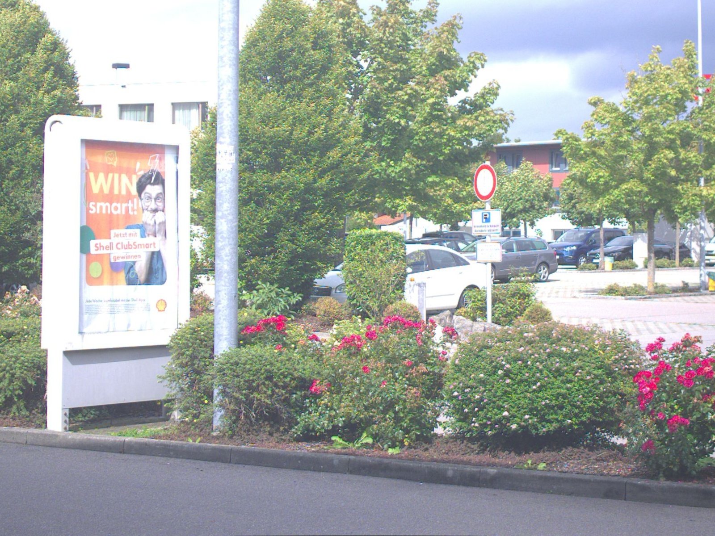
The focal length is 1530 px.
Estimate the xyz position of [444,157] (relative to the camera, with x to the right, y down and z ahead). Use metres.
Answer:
(1.84, -2.33, 32.38)

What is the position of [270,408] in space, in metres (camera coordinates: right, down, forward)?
(-0.66, 1.06, 11.65)

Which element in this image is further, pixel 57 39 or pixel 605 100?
pixel 605 100

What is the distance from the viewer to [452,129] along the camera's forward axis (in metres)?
30.3

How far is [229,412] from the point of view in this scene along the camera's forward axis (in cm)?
1192

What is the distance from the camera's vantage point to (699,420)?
30.8 feet

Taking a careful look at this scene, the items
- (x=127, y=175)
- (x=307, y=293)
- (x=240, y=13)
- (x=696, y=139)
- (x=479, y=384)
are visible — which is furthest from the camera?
(x=696, y=139)

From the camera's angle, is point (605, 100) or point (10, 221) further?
point (605, 100)

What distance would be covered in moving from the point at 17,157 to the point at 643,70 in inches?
632

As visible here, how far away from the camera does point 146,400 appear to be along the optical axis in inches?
536

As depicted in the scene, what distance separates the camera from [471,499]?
31.2ft

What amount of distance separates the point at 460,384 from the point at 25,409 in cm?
470

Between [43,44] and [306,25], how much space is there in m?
8.79

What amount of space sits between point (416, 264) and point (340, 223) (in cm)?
196

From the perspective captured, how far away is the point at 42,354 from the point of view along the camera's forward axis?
1376cm

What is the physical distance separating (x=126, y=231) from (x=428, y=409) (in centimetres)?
401

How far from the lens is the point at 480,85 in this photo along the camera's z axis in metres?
31.5

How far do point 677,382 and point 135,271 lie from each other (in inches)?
221

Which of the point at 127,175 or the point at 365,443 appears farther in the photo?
the point at 127,175

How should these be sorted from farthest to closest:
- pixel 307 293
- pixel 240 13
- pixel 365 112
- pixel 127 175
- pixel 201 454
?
pixel 365 112
pixel 307 293
pixel 127 175
pixel 240 13
pixel 201 454

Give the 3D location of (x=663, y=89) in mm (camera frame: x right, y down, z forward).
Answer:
(7601, -4400, 38060)

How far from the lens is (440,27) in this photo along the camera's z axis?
33002 millimetres

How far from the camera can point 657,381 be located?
9.38 meters
